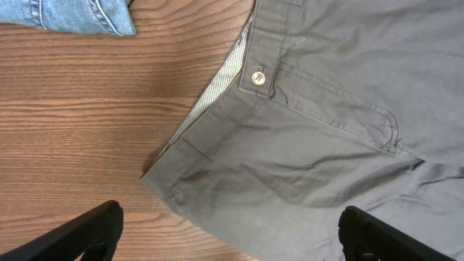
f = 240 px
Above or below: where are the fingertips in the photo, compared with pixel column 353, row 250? above
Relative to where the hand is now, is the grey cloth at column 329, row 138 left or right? right
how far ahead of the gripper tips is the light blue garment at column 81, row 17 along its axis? 18.3 centimetres
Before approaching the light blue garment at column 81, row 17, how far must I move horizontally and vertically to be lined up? left 14.8 centimetres, then up 7.2 centimetres
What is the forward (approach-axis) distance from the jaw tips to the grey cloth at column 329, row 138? 19.7 centimetres
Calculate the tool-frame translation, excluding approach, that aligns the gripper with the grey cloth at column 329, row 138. right 12.5 centimetres, then down 7.0 centimetres
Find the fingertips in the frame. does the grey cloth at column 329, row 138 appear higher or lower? higher
